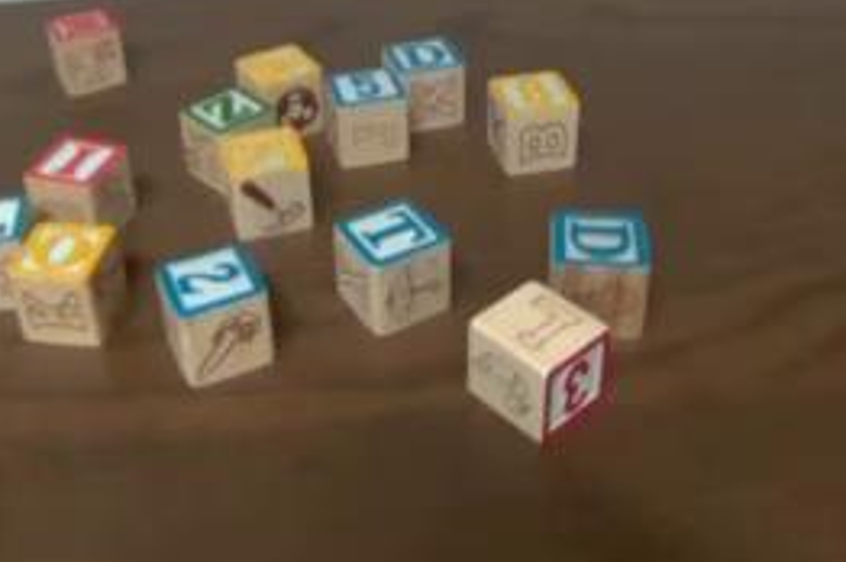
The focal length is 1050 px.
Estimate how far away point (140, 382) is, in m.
0.343
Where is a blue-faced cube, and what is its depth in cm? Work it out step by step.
Position in the image: (392, 263)
Edges: (374, 211), (414, 321)
Size in the image = √((414 - 374)² + (321 - 211)²) = 117 px
Real size ≈ 3.9 cm
Distance = focal length · real size / size in the image = 1050 · 3.9 / 117 = 35.0 cm
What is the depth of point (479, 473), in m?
0.301
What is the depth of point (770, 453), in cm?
30.1
